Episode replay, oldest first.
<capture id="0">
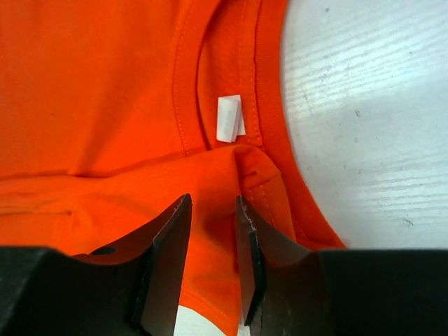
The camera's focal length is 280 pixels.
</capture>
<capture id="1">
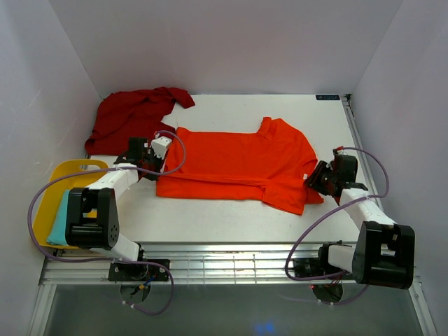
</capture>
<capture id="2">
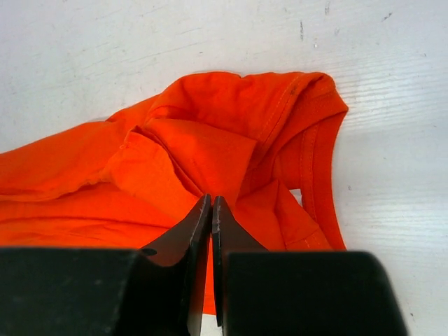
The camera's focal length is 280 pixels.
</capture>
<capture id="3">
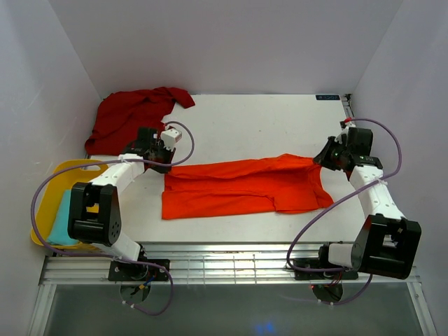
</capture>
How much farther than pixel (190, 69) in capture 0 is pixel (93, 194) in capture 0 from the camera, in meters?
Depth difference is 0.050 m.

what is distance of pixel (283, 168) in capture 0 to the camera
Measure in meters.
It's roughly 0.170 m from the lens.

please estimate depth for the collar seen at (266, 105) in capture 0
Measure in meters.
Somewhere near 0.166 m.

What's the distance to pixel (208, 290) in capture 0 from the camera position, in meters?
Roughly 0.196 m from the viewpoint.

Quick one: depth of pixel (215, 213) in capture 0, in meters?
The camera is 0.182 m from pixel (215, 213) in capture 0.

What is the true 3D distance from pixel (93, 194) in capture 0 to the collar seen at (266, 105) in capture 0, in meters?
About 0.161 m, straight-line.

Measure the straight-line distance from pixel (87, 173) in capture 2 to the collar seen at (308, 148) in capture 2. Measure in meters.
~0.260 m

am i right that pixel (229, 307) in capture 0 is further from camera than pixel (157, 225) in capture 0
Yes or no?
yes

